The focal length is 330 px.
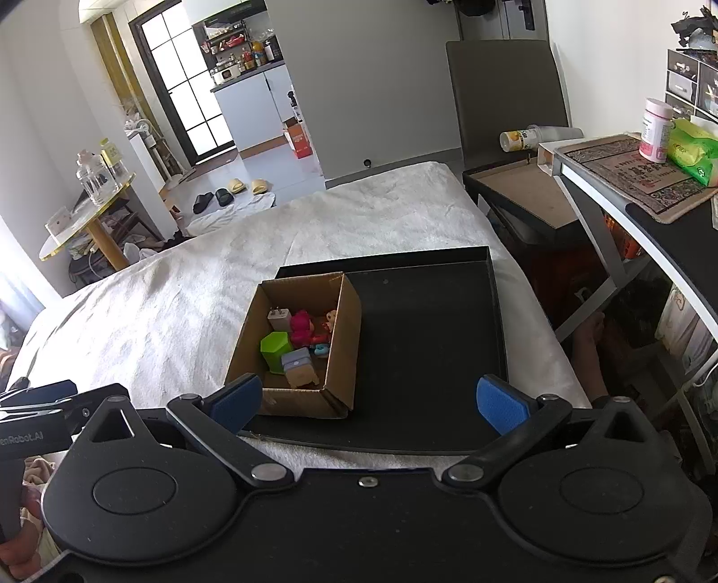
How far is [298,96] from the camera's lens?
4.815 feet

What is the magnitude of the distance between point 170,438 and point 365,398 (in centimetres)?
40.8

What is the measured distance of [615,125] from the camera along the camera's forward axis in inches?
24.77

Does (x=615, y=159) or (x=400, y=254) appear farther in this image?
(x=400, y=254)

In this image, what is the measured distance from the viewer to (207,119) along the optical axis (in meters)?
2.860

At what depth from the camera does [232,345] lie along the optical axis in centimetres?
59.2

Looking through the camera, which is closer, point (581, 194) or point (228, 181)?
point (581, 194)

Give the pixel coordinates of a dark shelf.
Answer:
[682,237]

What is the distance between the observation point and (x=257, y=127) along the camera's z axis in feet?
8.561

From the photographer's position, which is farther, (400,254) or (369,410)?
(400,254)

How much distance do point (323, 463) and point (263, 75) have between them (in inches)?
114.58

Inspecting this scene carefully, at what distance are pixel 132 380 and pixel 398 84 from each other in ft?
5.566

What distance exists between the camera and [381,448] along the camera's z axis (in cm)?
40.4

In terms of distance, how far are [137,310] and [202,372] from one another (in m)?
0.425

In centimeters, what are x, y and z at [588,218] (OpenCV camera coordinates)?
(37.8, -13.2, 46.6)

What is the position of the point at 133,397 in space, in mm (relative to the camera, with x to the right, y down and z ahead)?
(-503, 218, 557)

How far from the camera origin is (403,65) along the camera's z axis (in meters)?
1.389

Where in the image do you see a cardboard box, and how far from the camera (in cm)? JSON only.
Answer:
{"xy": [346, 341], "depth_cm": 46.1}

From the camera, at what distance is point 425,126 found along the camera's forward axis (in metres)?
1.650

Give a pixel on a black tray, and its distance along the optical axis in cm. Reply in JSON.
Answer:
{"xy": [426, 341], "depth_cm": 50.5}
